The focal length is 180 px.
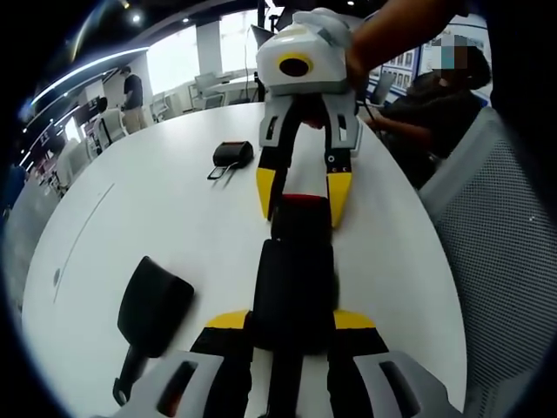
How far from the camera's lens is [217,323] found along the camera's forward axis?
84 millimetres

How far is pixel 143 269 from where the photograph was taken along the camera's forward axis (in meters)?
0.110

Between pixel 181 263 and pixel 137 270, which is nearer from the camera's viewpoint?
pixel 137 270

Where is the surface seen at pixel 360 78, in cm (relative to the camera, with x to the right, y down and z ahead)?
(7.7, -15.0, 13.7)

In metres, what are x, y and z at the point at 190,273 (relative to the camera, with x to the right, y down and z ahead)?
(-0.085, 0.045, 0.141)

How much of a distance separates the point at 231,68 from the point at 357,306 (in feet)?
13.928

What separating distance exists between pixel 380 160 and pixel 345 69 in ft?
0.596

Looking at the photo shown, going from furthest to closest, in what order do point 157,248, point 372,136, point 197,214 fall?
1. point 372,136
2. point 197,214
3. point 157,248

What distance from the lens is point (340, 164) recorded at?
0.479 feet

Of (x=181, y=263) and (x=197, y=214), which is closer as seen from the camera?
(x=181, y=263)

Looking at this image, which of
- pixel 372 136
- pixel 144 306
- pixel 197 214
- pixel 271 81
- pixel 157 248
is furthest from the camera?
pixel 372 136

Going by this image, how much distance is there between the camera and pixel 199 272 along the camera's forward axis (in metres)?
0.142

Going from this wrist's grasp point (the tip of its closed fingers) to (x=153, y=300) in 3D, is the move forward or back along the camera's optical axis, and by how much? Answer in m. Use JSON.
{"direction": "back", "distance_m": 0.020}

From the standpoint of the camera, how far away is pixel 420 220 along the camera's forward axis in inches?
6.82

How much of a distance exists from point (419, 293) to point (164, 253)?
243 mm

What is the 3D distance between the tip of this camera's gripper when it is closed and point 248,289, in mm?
38

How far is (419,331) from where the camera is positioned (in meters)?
0.099

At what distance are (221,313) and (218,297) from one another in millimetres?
13

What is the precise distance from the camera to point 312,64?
106mm

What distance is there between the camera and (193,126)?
401 millimetres

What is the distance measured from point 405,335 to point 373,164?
23.2 centimetres

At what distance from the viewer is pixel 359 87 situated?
145mm

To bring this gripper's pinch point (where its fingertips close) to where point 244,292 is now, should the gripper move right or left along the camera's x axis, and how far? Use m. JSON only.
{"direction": "left", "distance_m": 0.036}

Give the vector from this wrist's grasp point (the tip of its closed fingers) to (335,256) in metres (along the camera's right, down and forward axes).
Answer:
(0.038, -0.029, 0.035)

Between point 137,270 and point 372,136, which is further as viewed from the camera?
point 372,136

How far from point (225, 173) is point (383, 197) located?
0.205 m

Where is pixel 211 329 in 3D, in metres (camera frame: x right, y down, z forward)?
(-0.039, 0.056, 0.079)
